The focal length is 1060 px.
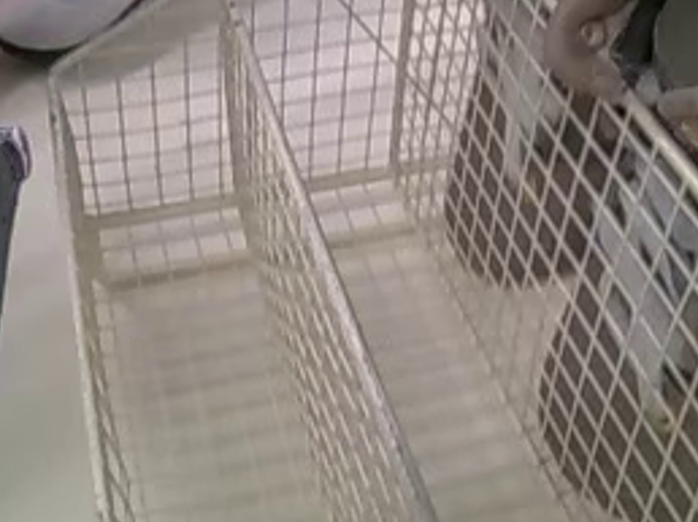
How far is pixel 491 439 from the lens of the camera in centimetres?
40.2

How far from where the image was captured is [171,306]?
442mm

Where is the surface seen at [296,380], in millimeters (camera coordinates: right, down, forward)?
(-21, 45, 420)

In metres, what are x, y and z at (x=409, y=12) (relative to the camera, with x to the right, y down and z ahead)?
(0.023, -0.094, 0.391)

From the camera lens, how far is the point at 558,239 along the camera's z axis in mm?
321

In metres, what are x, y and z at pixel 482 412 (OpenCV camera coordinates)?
(0.050, 0.056, 0.410)

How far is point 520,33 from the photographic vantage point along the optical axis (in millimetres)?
307

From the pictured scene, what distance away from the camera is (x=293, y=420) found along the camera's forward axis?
40.8 centimetres

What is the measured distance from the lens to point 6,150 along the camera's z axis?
0.101m

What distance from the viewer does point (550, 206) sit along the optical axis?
321mm

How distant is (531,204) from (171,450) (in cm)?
16.3

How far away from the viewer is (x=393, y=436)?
0.230 metres

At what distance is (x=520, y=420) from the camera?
0.407 meters

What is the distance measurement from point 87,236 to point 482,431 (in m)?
0.173
